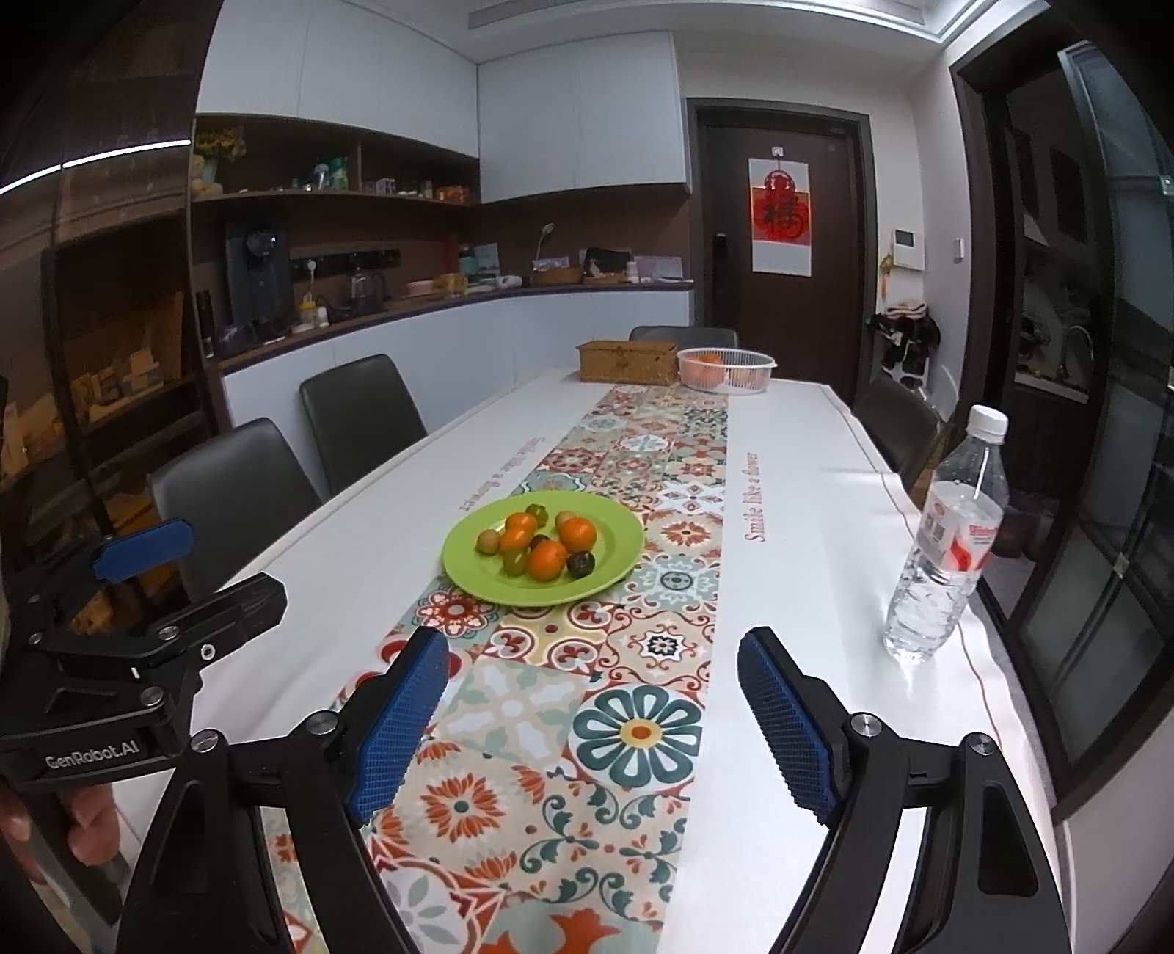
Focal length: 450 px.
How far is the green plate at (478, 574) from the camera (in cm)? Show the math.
Physical span ≈ 21.6 cm
Opposite edges: (443, 553), (643, 544)
Span in the image = √((643 - 443)² + (553 - 544)²) = 200 px
Distance from the camera = focal length × physical span / span in the image = 450 × 21.6 / 200 = 48.6 cm
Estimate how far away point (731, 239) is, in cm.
205.0
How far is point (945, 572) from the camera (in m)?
0.262
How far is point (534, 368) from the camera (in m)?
2.206
